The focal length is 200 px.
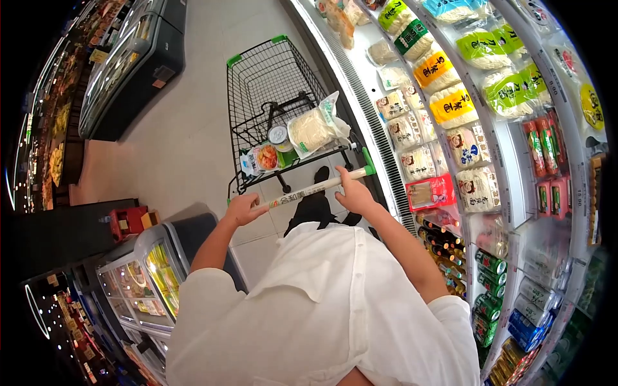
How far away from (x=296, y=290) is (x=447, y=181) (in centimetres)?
97.0

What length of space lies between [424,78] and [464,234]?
2.164 feet

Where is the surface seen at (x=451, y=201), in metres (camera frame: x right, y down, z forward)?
(0.752, 0.000, 0.865)

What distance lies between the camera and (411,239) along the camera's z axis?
1.397 ft

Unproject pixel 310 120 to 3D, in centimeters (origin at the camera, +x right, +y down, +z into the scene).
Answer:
(0.1, -30.5, 70.7)

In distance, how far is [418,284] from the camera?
381 mm

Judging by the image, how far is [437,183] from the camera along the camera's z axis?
34.99 inches

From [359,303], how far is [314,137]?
0.593m

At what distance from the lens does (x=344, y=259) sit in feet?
1.161

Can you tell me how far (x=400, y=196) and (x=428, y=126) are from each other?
42.9cm

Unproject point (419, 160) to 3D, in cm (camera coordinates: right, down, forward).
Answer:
(56.5, -21.3, 90.6)

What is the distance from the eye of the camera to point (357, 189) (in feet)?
1.879

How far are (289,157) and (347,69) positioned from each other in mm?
711

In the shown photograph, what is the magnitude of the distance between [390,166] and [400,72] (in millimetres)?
591

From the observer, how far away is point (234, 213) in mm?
633

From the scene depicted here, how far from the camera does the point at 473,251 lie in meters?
0.611

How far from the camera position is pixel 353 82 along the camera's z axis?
1.015 m

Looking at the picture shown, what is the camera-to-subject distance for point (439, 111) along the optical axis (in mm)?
569
